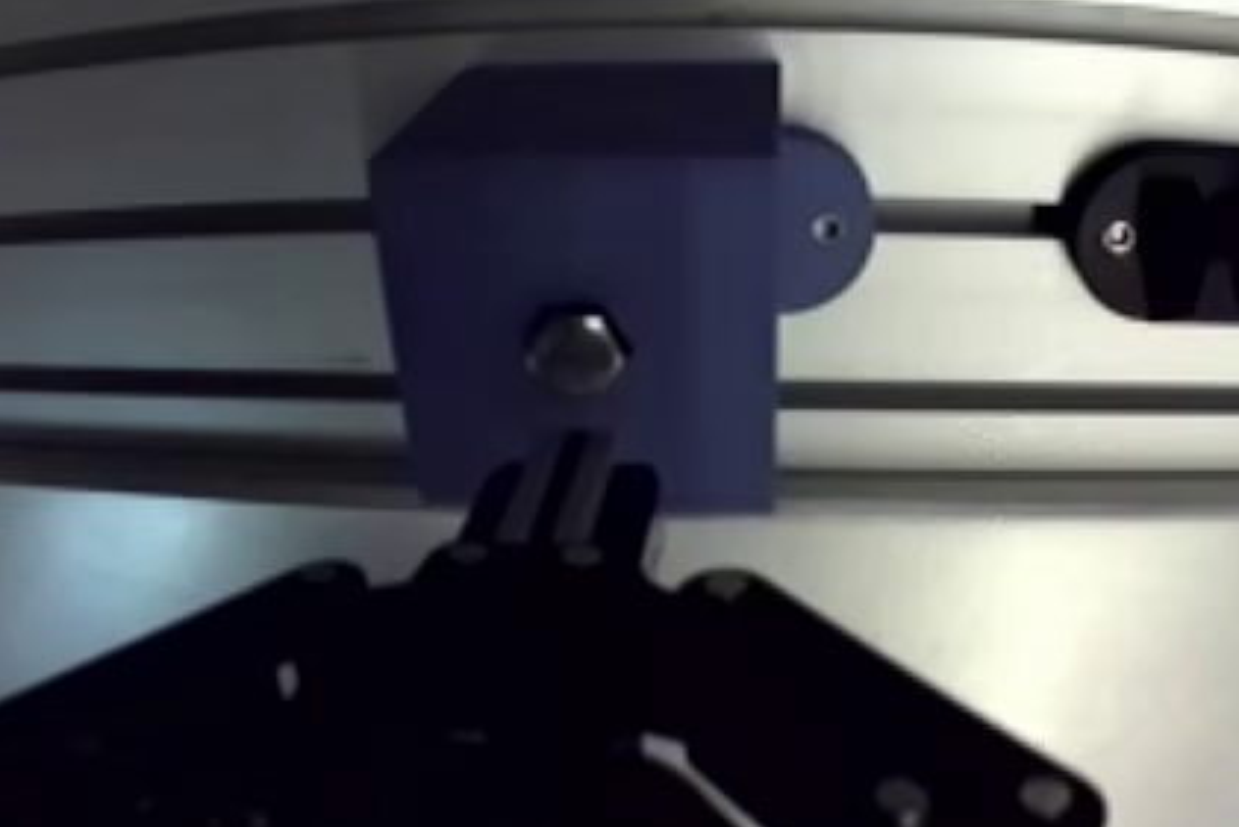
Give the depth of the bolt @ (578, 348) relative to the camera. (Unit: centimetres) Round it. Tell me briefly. Seen from the camera, the bolt @ (578, 348) lies at a depth of 20 centimetres.
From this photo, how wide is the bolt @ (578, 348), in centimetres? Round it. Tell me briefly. The estimated width of the bolt @ (578, 348) is 2 centimetres.
